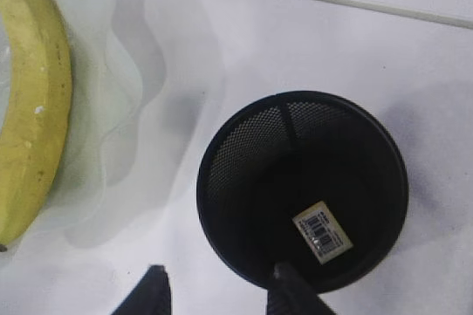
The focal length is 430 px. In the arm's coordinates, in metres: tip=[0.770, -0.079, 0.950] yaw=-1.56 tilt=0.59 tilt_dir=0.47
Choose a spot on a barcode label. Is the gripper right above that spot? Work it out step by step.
Barcode label: pixel (322, 232)
Spot straight below the gripper: (252, 262)
Error right in the image ≈ 0.026 m
Error up in the image ≈ 0.012 m
Image right, in the arm's axes = (cos(yaw), sin(yaw)) = (cos(-1.56), sin(-1.56)) = (0.011, -1.000)
Image up, in the arm's axes = (-sin(yaw), cos(yaw)) = (1.000, 0.011)
Move = error right · image right + error up · image up = 0.026 · (0.011, -1.000) + 0.012 · (1.000, 0.011) = (0.012, -0.026) m
Goal = tip + move = (0.770, -0.079) + (0.012, -0.026) = (0.782, -0.105) m
Length of the move = √(0.012² + (-0.026)²) = 0.029 m
Lined up (within 0.02 m)? 0.029 ≥ 0.02, so no
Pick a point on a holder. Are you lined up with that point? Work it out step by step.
Holder: pixel (244, 151)
Spot straight below the gripper: (252, 262)
Error right in the image ≈ -0.008 m
Error up in the image ≈ 0.052 m
Image right, in the arm's axes = (cos(yaw), sin(yaw)) = (cos(-1.56), sin(-1.56)) = (0.011, -1.000)
Image up, in the arm's axes = (-sin(yaw), cos(yaw)) = (1.000, 0.011)
Move = error right · image right + error up · image up = -0.008 · (0.011, -1.000) + 0.052 · (1.000, 0.011) = (0.052, 0.009) m
Goal = tip + move = (0.770, -0.079) + (0.052, 0.009) = (0.822, -0.070) m
Length of the move = √(0.052² + 0.009²) = 0.053 m
Lined up (within 0.02 m)? 0.053 ≥ 0.02, so no
